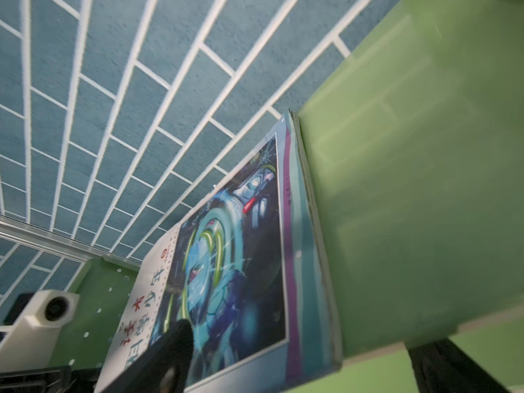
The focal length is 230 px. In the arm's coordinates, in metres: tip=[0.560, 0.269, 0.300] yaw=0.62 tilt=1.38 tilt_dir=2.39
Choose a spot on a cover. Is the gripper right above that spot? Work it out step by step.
Cover: at (239, 265)
Where the gripper would land: (299, 327)
Offset right in the image ≈ -0.053 m
Offset up in the image ≈ 0.049 m
Image right, in the arm's axes = (cos(yaw), sin(yaw)) = (cos(0.62), sin(0.62)) = (0.814, 0.581)
Image up, in the arm's axes = (-sin(yaw), cos(yaw)) = (-0.581, 0.814)
Move = offset right · image right + offset up · image up = -0.053 · (0.814, 0.581) + 0.049 · (-0.581, 0.814) = (-0.072, 0.009) m
New position = tip + move = (0.560, 0.269) + (-0.072, 0.009) = (0.488, 0.278) m
Distance to move = √((-0.072)² + 0.009²) = 0.073 m
Lined up (within 0.02 m)? 0.073 ≥ 0.02, so no
